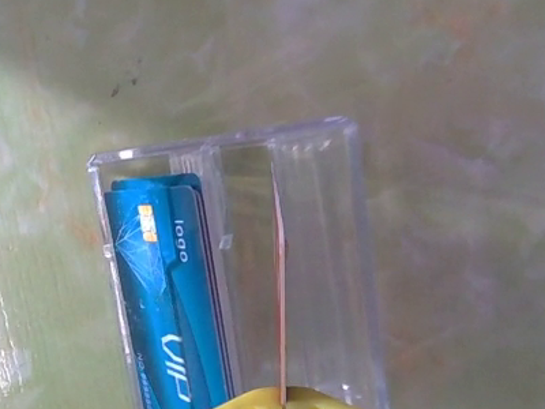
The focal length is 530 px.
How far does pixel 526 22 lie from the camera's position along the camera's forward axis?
0.175 meters

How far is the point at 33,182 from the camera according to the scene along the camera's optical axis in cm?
18.3

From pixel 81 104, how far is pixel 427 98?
4.61 inches

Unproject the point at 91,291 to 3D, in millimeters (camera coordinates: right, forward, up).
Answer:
(-64, 187, -31)

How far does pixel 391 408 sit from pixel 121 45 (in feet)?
0.518

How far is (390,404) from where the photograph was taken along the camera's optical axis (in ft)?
0.624

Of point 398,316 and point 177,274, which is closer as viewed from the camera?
point 177,274

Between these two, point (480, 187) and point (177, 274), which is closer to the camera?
point (177, 274)

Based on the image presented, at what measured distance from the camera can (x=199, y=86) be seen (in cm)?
17.9

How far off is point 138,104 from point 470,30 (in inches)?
4.48

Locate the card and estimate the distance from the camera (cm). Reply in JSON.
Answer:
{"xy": [282, 315], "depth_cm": 18.6}

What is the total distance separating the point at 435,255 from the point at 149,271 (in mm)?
97

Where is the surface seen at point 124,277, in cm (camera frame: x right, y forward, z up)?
(-4.7, 17.0, -2.3)

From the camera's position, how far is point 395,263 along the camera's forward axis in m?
0.184

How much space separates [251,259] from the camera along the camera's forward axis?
0.185 meters

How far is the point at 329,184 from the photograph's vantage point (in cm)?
18.1

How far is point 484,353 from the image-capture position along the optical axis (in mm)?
188
